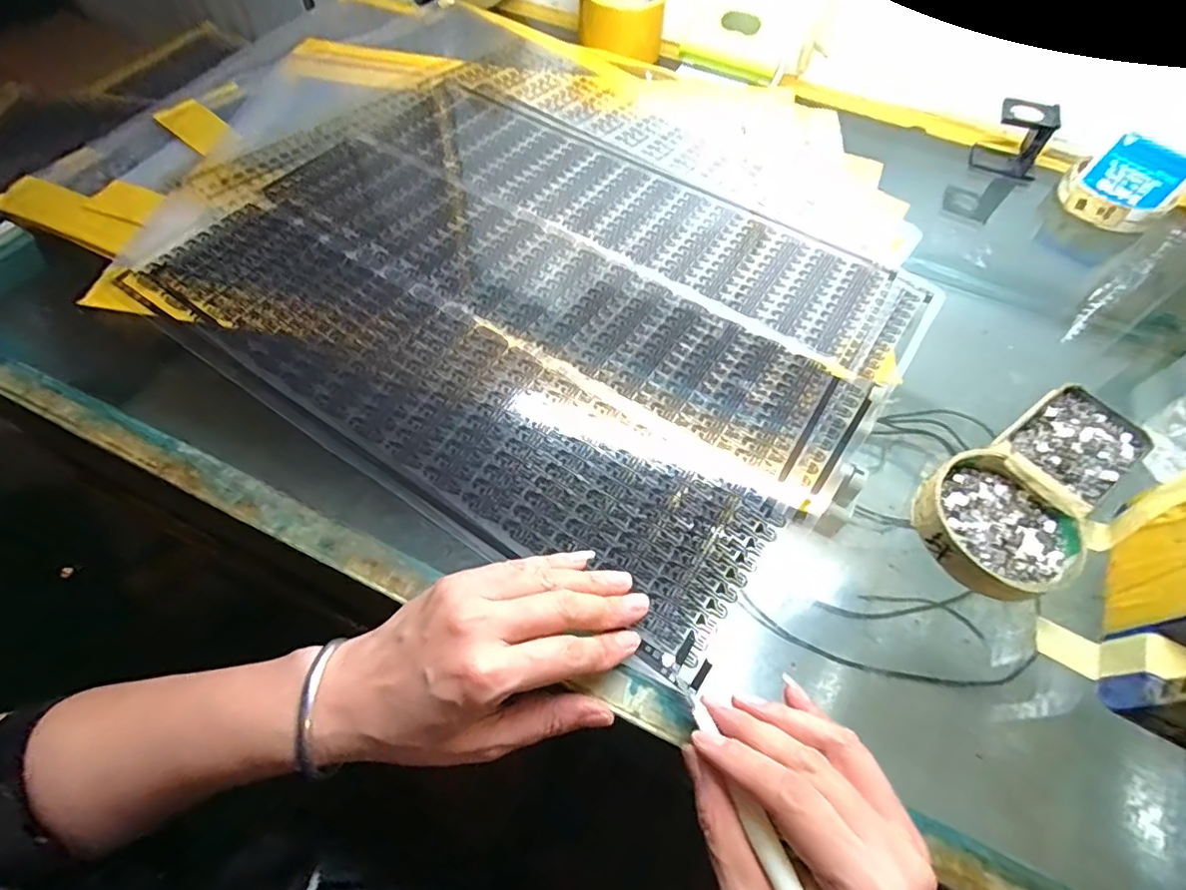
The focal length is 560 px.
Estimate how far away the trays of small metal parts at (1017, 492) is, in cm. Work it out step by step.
Opposite edges: (952, 578), (1119, 413)
True size ≈ 13.7 cm
Size in the image = √((1119 - 952)² + (578 - 413)²) = 235 px
Distance = focal length · true size / size in the image = 560 · 13.7 / 235 = 32.6 cm
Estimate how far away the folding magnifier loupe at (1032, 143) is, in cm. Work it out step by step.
Opposite edges: (970, 166), (1059, 106)
True size ≈ 9.8 cm
Size in the image = √((1059 - 970)² + (166 - 106)²) = 107 px
Distance = focal length · true size / size in the image = 560 · 9.8 / 107 = 51.3 cm
